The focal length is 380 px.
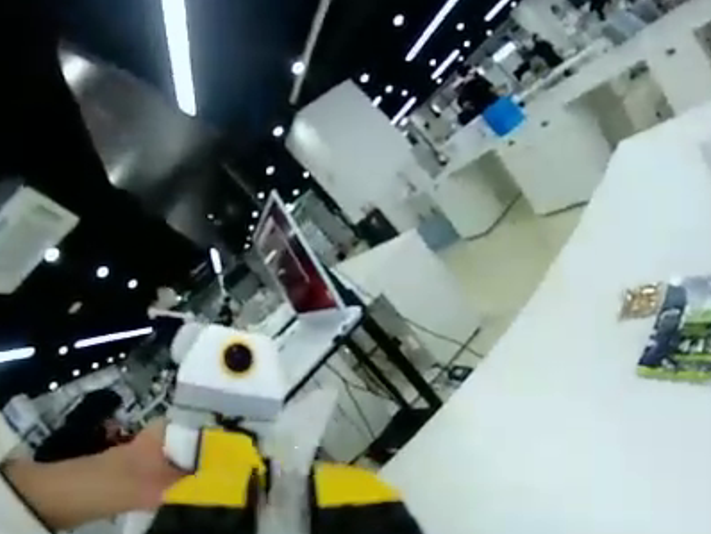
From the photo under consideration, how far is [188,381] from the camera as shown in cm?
22.5

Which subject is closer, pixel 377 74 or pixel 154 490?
pixel 154 490

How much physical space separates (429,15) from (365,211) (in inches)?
126.31

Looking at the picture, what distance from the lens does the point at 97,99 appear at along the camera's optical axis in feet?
1.615

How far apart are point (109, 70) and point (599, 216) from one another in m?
0.900

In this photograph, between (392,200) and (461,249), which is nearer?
(461,249)

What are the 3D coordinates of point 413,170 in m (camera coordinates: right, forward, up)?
(0.666, 4.044, 1.066)

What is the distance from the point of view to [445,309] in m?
2.129

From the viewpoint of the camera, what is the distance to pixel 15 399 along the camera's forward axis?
10.706ft

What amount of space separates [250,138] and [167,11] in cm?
299.6

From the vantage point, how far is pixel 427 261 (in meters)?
2.125

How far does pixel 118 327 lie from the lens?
4620 millimetres

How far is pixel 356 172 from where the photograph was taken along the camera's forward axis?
178.38 inches

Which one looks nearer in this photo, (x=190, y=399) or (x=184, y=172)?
(x=190, y=399)

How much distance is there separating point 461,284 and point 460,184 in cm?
112.6

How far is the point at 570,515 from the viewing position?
237 mm

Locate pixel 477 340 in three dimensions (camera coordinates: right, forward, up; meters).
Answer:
(0.735, 2.109, -0.413)
